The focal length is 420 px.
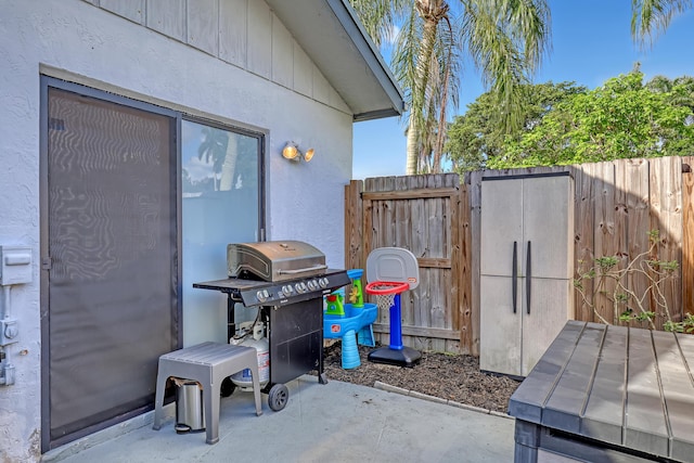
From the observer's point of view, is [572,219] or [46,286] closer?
[46,286]

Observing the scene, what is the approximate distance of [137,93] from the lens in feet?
9.75

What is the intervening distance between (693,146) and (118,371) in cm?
1376

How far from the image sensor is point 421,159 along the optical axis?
11289 millimetres

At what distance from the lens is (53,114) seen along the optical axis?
257cm

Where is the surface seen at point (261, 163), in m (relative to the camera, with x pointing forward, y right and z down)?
(4.09, -0.83, -0.67)

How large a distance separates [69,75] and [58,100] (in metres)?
0.18

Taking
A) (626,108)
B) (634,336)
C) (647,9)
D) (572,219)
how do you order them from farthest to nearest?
(626,108)
(647,9)
(572,219)
(634,336)

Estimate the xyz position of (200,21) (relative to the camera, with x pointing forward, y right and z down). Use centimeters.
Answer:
(342, -119, -171)

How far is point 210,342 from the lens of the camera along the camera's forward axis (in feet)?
11.2

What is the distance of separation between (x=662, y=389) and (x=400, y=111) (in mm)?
4193

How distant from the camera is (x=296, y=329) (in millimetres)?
3459

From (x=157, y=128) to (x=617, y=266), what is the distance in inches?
162

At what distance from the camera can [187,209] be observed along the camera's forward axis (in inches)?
132

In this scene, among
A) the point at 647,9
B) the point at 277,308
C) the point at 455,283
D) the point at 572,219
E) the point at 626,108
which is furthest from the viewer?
the point at 626,108

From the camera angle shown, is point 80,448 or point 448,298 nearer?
point 80,448

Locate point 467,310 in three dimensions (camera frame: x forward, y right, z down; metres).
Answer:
(4.56, 1.31, 0.86)

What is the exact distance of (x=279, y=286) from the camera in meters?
3.16

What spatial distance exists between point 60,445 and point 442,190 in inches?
155

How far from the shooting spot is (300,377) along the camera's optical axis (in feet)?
13.0

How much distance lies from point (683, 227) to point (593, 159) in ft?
29.1

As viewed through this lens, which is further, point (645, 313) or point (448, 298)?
point (448, 298)

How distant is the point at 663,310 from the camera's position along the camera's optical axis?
3670 millimetres
